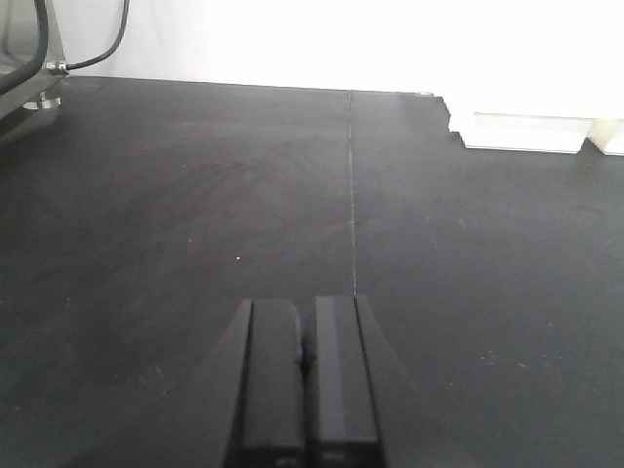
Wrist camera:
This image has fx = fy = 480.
Between the spot at pixel column 28, row 425 and the spot at pixel column 101, row 267, the lens is nearest to the spot at pixel column 28, row 425.
Measured from the camera, the spot at pixel column 326, row 416 is 8 cm away.
From where the picture was taken, the spot at pixel column 550, row 244 is about 42 cm away.
